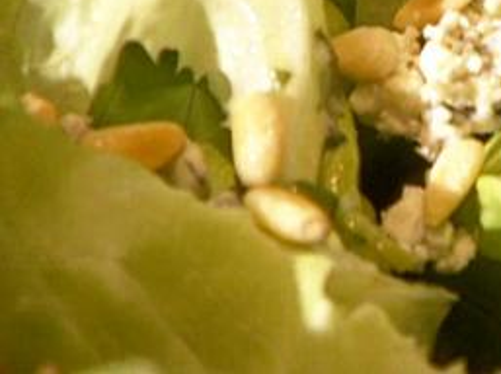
How long would the toasted pine nut located at (139, 141) be if I held it up to a ruler in mm? Tell me briefly.
Answer:
Somewhere around 12 mm.
How far into the scene is the toasted pine nut located at (139, 141), counting from the camera in mm? Tell me briefly.
Answer:
307 mm, roughly.
